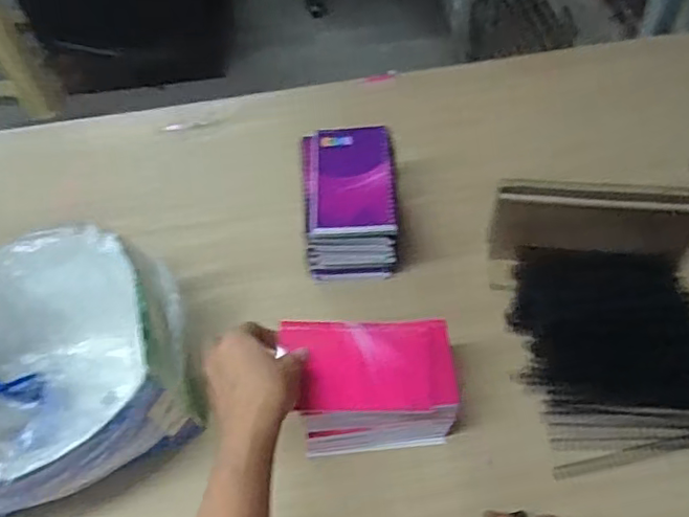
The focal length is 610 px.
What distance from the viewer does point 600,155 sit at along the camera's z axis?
1.066m

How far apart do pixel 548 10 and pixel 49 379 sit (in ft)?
4.976

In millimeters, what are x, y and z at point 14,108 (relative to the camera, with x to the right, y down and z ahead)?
(-1357, -617, 2526)

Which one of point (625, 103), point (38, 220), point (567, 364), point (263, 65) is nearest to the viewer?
point (567, 364)

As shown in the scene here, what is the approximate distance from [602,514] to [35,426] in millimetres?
526

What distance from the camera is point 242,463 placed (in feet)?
1.254

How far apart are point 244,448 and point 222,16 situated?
2.551 metres

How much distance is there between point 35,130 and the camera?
0.835 m

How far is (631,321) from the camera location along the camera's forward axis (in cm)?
60.9

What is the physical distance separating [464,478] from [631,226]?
0.294 metres

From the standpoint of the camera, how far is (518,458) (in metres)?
0.578

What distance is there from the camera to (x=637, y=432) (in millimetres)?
581

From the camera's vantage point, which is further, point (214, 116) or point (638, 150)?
point (638, 150)

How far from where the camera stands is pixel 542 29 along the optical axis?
66.75 inches

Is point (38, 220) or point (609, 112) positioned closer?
point (38, 220)

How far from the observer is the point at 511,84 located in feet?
3.634

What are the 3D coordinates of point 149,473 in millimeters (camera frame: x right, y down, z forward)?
(-195, 214, 613)

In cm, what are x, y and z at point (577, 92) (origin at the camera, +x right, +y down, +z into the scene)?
(40.1, -28.6, 105.9)

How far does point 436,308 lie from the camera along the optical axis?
66.2cm

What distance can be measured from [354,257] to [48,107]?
2.372m

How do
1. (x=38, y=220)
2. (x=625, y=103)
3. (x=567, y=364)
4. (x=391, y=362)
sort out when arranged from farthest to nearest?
(x=625, y=103) > (x=38, y=220) > (x=567, y=364) > (x=391, y=362)

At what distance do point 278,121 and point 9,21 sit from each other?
1.965 m

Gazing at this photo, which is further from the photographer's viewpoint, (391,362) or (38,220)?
(38,220)
